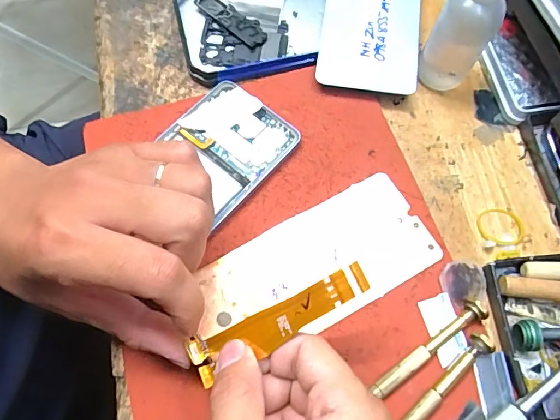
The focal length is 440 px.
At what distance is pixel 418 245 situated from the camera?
0.890 feet

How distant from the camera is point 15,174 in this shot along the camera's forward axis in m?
0.23

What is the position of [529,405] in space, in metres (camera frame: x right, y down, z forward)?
(0.128, 0.100, 0.223)

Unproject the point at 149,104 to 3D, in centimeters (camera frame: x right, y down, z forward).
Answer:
(-9.4, -7.6, 31.5)

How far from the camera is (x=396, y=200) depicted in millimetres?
280

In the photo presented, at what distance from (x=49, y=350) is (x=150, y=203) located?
0.632 feet

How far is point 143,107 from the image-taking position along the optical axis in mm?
313

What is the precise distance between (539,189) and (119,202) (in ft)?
0.86

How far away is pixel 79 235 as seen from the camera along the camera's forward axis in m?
0.18

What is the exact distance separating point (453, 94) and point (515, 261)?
0.13m

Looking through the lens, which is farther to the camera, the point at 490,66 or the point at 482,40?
the point at 490,66

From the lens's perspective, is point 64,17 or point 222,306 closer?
point 222,306

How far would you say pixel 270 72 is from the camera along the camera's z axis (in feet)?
1.05

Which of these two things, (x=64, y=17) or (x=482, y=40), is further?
(x=64, y=17)

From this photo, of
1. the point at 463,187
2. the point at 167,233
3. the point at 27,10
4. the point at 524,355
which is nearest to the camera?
the point at 167,233

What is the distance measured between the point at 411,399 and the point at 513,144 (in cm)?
18.5

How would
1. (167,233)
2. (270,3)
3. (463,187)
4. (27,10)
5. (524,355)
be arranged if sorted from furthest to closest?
(27,10) > (270,3) > (463,187) > (524,355) > (167,233)

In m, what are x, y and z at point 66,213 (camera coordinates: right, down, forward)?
(-0.089, 0.001, 0.182)

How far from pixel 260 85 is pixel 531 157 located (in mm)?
195

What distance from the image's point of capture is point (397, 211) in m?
0.28

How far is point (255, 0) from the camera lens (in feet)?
1.11

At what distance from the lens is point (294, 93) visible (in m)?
0.31

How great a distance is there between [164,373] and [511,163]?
0.26 metres
